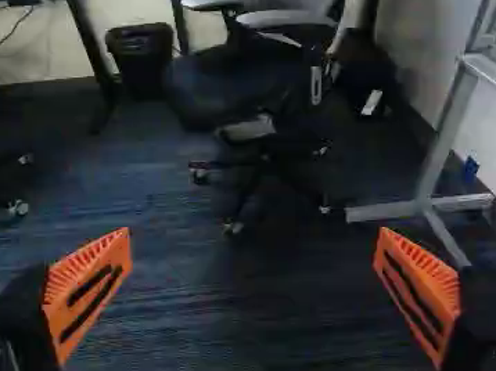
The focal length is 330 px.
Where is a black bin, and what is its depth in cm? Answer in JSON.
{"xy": [143, 58], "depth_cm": 192.2}
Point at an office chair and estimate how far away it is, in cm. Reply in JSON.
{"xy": [269, 53], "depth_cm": 118.1}
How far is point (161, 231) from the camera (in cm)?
128.4
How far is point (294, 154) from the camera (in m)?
1.522
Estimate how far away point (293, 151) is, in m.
1.528
